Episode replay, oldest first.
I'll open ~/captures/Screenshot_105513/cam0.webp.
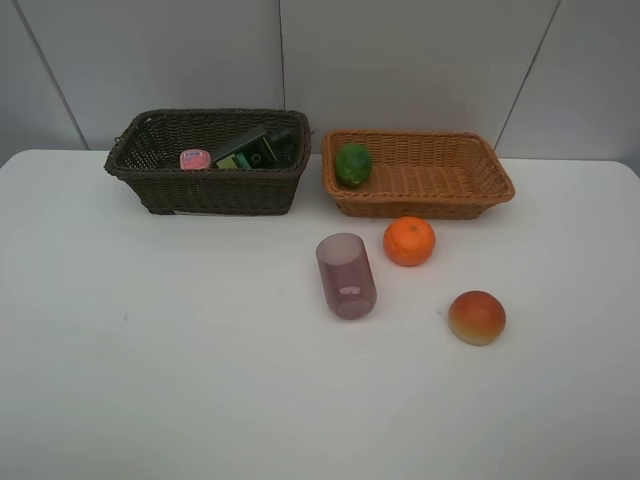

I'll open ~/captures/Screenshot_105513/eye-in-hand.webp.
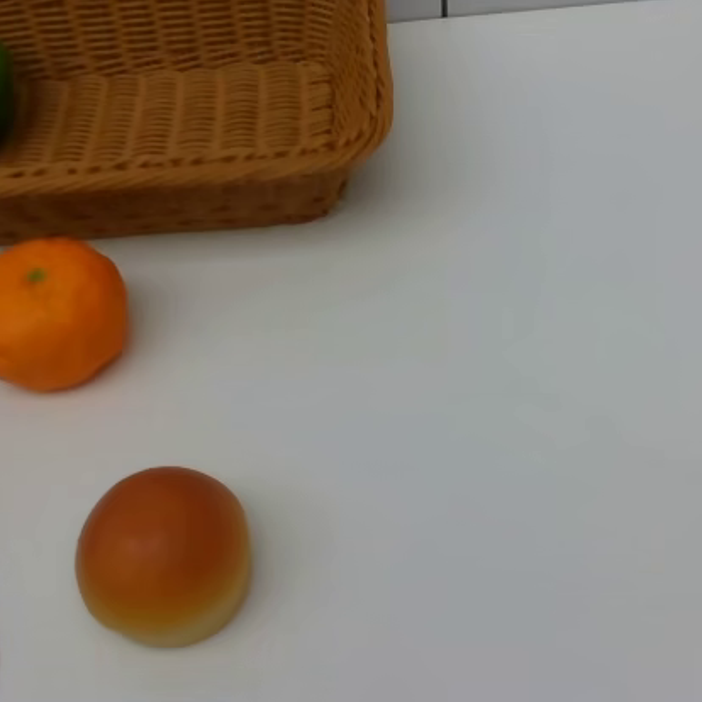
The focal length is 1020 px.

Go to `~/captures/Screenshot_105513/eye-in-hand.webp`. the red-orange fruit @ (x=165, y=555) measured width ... 2.6 inches
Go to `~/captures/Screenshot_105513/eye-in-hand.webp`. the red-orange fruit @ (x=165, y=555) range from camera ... 14.5 inches
